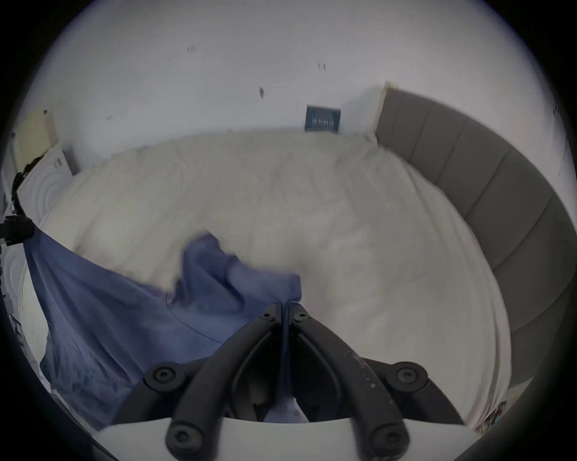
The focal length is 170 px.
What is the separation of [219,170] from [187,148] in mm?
297

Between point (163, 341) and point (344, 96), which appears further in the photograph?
point (344, 96)

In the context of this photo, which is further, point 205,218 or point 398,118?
point 398,118

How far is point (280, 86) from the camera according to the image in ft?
1.977

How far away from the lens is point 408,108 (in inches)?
16.85

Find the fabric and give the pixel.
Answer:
[249,280]

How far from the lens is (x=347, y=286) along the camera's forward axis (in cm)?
22.2

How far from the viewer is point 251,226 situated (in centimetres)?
28.3

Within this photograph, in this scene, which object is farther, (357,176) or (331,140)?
(331,140)

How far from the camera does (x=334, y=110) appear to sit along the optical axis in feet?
2.285

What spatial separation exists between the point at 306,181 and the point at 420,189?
1.084 ft

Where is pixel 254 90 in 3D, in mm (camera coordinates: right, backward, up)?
(-156, -606, 655)

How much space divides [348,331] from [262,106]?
2.944 feet

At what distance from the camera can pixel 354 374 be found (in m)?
0.042

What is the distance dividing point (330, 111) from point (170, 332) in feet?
3.208

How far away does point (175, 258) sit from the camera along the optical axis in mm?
232

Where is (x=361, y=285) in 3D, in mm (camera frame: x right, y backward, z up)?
(104, -222, -78)

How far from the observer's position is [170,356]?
0.452ft
